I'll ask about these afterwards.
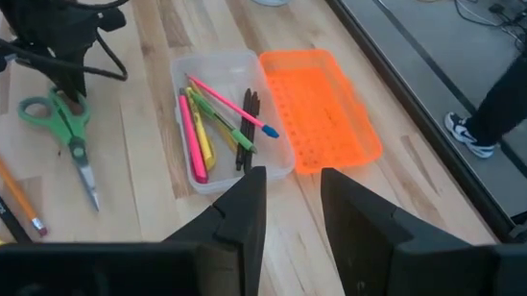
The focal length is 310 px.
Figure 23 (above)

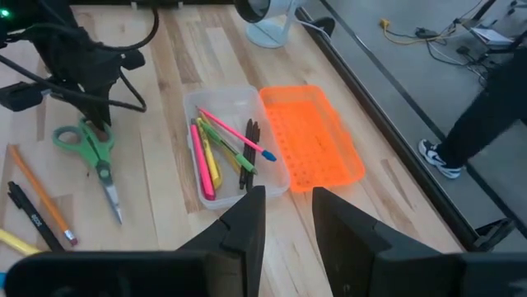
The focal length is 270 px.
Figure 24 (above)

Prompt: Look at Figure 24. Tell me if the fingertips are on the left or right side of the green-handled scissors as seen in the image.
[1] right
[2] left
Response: 1

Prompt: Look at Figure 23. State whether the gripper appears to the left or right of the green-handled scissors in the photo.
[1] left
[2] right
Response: 2

